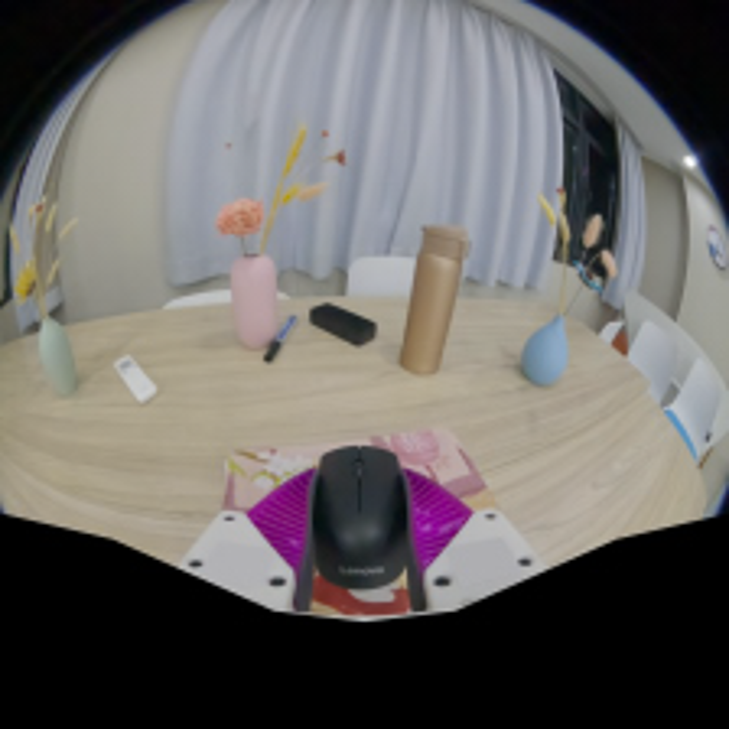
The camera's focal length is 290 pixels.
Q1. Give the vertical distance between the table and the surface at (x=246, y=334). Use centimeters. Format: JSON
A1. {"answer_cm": 3.0}

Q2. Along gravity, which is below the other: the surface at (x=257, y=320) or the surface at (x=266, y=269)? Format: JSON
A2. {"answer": "surface at (x=257, y=320)"}

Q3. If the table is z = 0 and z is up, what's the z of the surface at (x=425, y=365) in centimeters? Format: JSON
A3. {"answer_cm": 1.8}

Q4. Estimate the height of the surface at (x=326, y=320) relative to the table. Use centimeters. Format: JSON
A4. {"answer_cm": 2.2}

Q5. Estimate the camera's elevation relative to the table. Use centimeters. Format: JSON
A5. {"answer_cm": 24.3}

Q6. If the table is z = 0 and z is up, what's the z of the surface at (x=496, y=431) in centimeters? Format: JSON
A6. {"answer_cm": 0.0}

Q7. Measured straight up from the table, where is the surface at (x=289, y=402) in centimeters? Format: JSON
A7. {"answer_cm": 0.0}

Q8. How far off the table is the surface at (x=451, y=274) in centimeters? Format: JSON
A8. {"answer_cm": 15.8}

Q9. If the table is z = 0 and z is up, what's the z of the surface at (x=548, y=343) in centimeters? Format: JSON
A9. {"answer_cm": 8.4}

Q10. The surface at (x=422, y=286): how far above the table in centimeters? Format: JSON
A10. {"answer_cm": 13.5}

